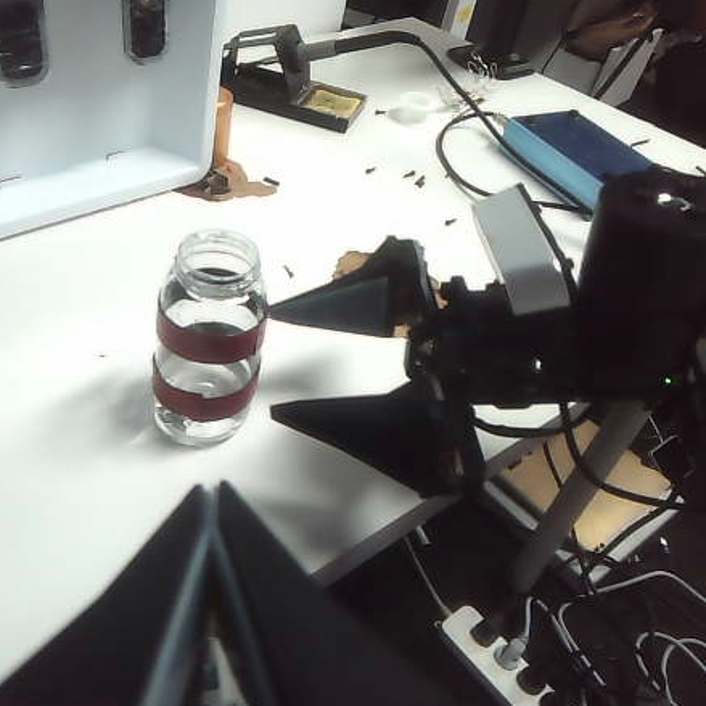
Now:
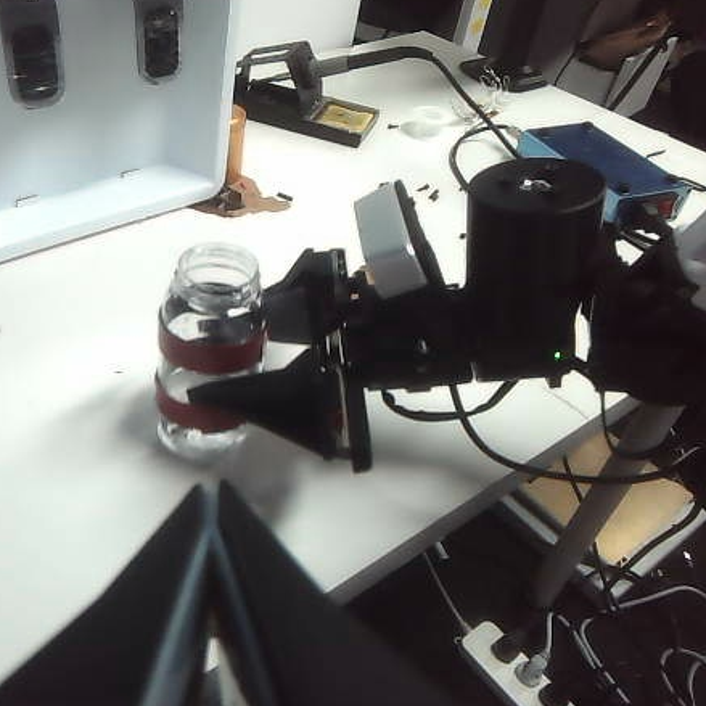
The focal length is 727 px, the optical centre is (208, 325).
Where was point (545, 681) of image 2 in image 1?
[523, 664]
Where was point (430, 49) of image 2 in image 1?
[417, 34]
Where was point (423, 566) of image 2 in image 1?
[404, 551]
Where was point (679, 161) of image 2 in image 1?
[662, 150]
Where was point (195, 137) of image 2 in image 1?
[181, 120]
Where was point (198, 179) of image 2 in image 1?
[185, 162]
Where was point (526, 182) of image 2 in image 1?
moved
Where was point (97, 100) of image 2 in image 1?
[82, 80]
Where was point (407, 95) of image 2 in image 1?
[395, 81]
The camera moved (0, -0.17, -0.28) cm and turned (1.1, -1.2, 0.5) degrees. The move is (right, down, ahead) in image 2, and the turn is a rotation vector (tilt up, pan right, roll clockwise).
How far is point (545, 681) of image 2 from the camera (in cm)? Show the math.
In image 1: (523, 664)
Lens distortion: small
Corrected for the turn = (523, 664) rotated by (-1.1, 1.2, -0.5) degrees = (547, 682)
Disparity in x = 547 - 545 = 2 px, too small to triangulate
Depth: about 101.5 cm
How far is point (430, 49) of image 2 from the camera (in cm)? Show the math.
In image 1: (417, 34)
Lens distortion: small
Corrected for the turn = (417, 34) rotated by (-1.1, 1.2, -0.5) degrees = (429, 46)
Disparity in y = 46 - 49 = -3 px, too small to triangulate
Depth: about 101.1 cm
